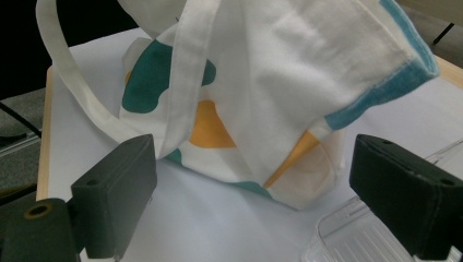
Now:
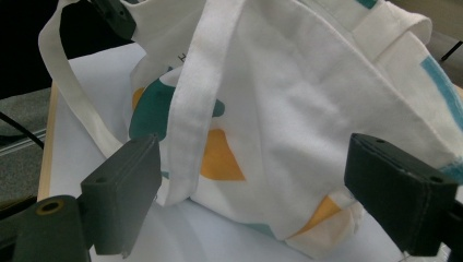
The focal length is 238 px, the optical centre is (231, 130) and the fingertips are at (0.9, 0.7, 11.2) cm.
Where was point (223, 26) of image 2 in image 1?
out of view
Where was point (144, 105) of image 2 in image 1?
[138, 71]
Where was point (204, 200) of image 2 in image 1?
[196, 166]
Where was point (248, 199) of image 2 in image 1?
[236, 162]
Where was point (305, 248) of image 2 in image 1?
[289, 198]
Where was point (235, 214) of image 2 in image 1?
[224, 175]
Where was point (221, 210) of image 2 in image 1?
[211, 173]
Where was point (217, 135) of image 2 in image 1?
[207, 107]
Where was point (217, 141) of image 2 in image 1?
[207, 112]
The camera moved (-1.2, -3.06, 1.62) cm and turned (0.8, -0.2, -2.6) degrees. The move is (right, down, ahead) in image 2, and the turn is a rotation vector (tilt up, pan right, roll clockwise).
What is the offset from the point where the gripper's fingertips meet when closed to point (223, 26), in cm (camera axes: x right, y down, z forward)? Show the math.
In image 1: out of view, so can't triangulate
Depth by eye ≈ 10.2 cm
Right of the camera = (x - centre x) · depth / focal length = (223 - 231) · 10.2 / 238 = -0.3 cm
Down from the camera = (y - centre y) · depth / focal length = (26 - 130) · 10.2 / 238 = -4.5 cm
Offset = (right, down, depth) - fingertips = (-0.3, -4.5, 10.2) - (0.9, 0.7, 11.2) = (-1.2, -5.2, -1.0) cm
Is that point where the fingertips would close? no
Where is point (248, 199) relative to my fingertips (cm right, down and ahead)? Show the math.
In image 1: (236, 162)
Lens distortion: small
Without the rotation = (236, 162) rotated by (-0.8, 0.2, 2.6) degrees = (235, 166)
Shift in y = 166 - 199 = -33 px
Pixels from centre = 166 - 130 = 36 px
Depth = (focal length · move down - pixels from centre · move ahead) / shift = (238 · (-3.06) - 36 · 1.62) / (-33) = (-728.28 - 58.32) / (-33) = -786.6 / (-33) = 23.8 cm
Right of the camera = (x - centre x) · depth / focal length = (248 - 231) · 23.8 / 238 = 1.7 cm
Down from the camera = (y - centre y) · depth / focal length = (199 - 130) · 23.8 / 238 = 6.9 cm
Offset = (right, down, depth) - fingertips = (1.7, 6.9, 23.8) - (0.9, 0.7, 11.2) = (0.8, 6.2, 12.6) cm
Is that point where the fingertips would close? no
